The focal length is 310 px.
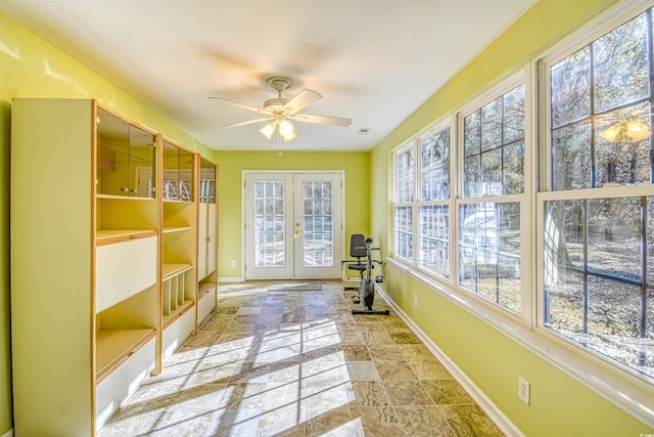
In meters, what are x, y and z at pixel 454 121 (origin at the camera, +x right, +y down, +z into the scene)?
(1.09, -0.83, 2.65)

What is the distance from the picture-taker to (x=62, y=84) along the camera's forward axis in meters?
2.13

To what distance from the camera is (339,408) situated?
2035 mm

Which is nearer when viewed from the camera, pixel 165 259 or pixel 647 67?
pixel 647 67

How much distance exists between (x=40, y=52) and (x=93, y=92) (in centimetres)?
52

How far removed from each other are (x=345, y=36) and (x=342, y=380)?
241cm

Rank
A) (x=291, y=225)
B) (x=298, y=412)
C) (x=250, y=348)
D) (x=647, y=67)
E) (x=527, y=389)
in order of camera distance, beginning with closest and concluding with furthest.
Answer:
(x=647, y=67)
(x=527, y=389)
(x=298, y=412)
(x=250, y=348)
(x=291, y=225)

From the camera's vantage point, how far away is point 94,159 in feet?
5.64

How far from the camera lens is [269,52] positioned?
2.11 meters

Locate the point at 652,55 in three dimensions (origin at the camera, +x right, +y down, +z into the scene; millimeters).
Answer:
(1252, -625, 1191)

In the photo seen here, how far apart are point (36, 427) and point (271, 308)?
2577 mm

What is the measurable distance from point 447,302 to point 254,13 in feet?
8.18

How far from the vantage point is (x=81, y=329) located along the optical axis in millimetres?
1698

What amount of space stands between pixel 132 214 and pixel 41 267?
0.80 m

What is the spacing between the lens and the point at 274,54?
2.14 m

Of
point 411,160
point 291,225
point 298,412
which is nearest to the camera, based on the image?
point 298,412

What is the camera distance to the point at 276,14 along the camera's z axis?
5.63ft

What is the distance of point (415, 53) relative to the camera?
215 centimetres

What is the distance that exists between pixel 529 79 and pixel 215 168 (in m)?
3.42

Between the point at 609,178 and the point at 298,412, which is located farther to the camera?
the point at 298,412

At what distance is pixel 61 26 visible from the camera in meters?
1.81

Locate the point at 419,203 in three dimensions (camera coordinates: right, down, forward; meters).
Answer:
(1.04, -0.17, 3.47)

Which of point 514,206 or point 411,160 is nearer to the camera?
point 514,206
